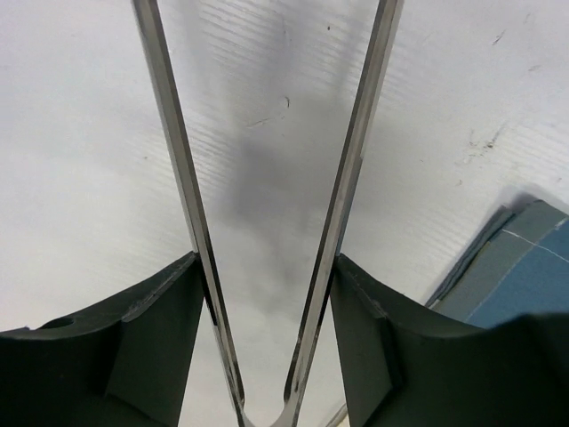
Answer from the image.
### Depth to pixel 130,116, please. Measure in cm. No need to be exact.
16

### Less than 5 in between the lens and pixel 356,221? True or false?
False

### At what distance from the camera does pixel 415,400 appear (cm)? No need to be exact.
6

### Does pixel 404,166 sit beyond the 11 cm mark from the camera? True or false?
True

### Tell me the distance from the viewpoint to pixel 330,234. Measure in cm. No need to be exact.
18

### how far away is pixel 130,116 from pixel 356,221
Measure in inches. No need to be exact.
5

